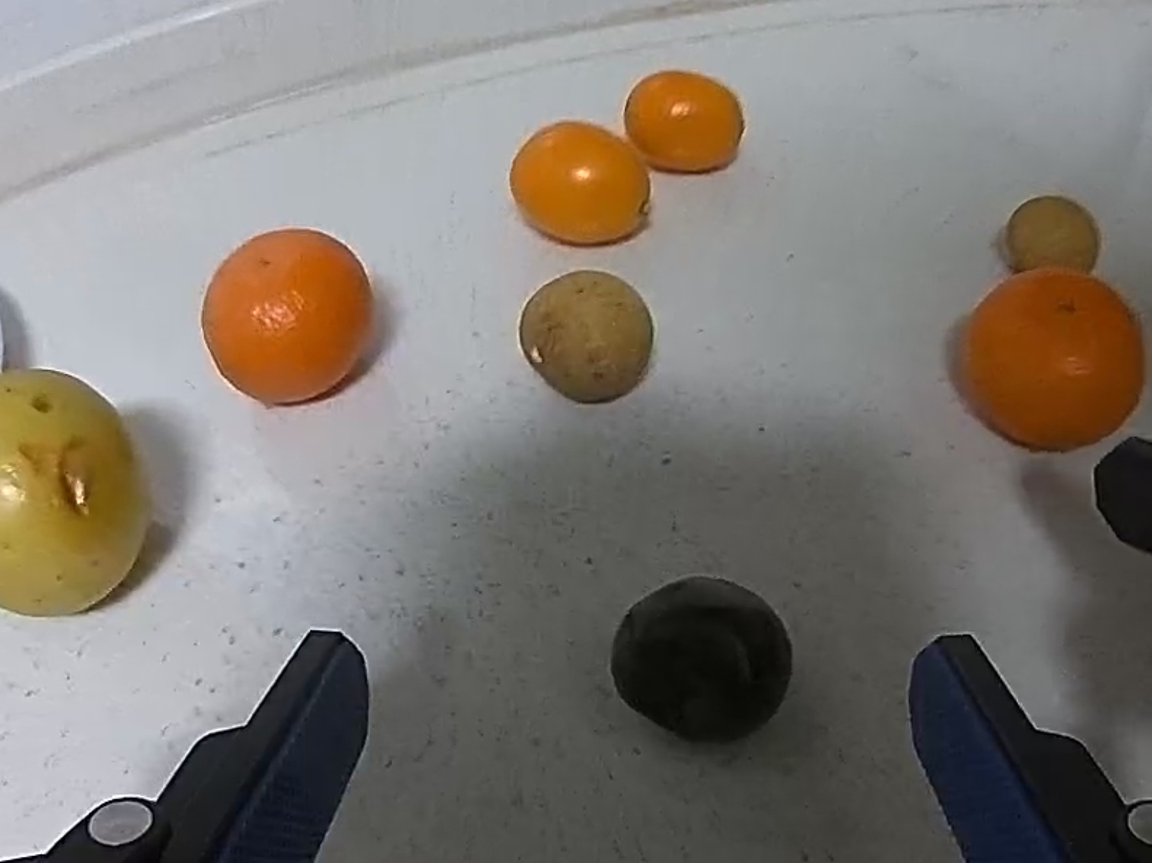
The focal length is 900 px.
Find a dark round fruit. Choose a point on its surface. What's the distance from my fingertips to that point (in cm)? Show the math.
Where the fingertips would meet: at (638, 644), depth ≈ 13.1 cm
Dark round fruit: at (701, 658), depth ≈ 13.0 cm
Forward = object depth − fingertip depth = 13.0 − 13.1 = -0.1 cm
Right of the fingertips ≈ 0.9 cm
Down from the fingertips ≈ 0.2 cm
Straight-line distance = √(forward² + right² + down²) = √((-0.1)² + 0.9² + 0.2²) = 0.9 cm
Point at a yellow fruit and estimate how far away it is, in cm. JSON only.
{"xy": [38, 491], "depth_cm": 13.1}
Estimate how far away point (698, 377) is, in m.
0.202
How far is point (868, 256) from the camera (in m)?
0.235
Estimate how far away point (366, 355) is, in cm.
20.9
